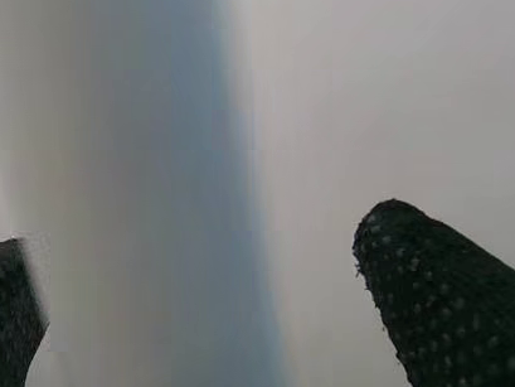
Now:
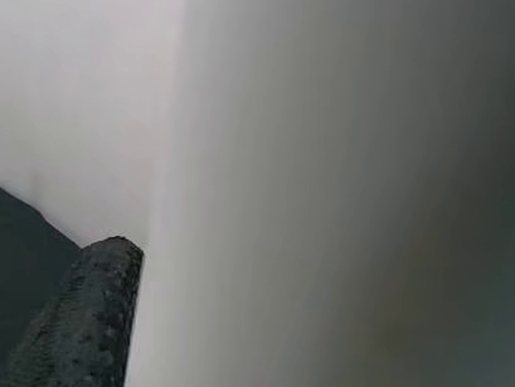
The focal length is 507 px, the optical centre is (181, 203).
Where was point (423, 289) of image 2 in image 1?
out of view
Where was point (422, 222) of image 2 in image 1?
out of view
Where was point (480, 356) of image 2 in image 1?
out of view
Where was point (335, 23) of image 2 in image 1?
out of view
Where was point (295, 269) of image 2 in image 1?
out of view
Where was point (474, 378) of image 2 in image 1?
out of view
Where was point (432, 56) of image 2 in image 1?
out of view
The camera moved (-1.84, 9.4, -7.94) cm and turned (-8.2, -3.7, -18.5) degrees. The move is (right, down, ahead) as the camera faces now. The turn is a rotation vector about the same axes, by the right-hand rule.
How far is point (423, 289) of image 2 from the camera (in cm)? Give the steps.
Match in image 1: out of view, so can't triangulate
Estimated depth ≈ 4.8 cm
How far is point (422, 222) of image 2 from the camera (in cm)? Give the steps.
Match in image 1: out of view, so can't triangulate
Estimated depth ≈ 4.6 cm
